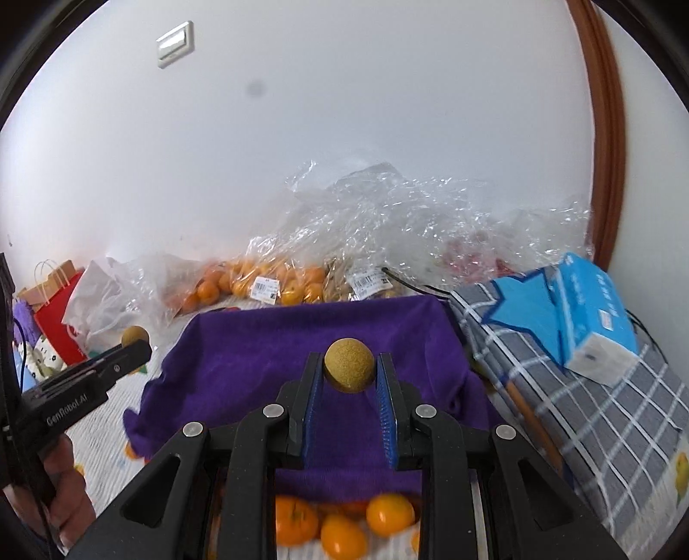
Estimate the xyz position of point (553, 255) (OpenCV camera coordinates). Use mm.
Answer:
(334, -62, 336)

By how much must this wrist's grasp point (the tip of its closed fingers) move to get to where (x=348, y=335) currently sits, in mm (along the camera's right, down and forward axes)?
(-3, 14, 187)

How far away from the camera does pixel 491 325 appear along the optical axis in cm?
23.0

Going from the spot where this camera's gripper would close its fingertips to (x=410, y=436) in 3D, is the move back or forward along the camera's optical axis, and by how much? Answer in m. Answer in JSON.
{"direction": "back", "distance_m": 0.061}

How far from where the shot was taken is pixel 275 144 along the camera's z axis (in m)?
0.377

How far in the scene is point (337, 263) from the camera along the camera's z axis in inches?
15.54

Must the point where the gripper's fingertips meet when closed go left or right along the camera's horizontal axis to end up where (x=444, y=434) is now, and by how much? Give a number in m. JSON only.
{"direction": "right", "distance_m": 0.025}

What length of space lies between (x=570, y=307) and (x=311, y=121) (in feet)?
1.446

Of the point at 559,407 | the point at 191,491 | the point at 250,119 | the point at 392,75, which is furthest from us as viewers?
the point at 250,119

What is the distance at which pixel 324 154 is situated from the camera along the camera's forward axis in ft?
1.258

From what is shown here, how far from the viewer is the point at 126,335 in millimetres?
151

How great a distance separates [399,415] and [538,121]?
511 millimetres

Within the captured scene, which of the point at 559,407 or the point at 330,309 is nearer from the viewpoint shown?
the point at 559,407

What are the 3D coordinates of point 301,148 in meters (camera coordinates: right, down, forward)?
(-0.078, -0.234, 0.380)

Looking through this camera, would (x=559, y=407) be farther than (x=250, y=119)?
No

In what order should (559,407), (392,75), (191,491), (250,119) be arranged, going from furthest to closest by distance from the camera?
(250,119) → (392,75) → (559,407) → (191,491)

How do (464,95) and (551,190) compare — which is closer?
(464,95)

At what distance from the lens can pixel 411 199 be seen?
382mm

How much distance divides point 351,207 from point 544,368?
1.127 ft

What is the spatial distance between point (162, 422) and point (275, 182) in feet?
1.288

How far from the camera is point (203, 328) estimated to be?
32.6cm

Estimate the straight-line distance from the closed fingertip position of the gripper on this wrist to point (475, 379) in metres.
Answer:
0.137

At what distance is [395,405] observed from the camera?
79 millimetres

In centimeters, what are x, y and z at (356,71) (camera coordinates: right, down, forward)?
(1.1, -34.2, 30.4)

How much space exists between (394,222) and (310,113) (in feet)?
0.736

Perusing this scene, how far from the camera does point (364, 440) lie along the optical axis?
203 mm

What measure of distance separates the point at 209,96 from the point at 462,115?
43.1cm
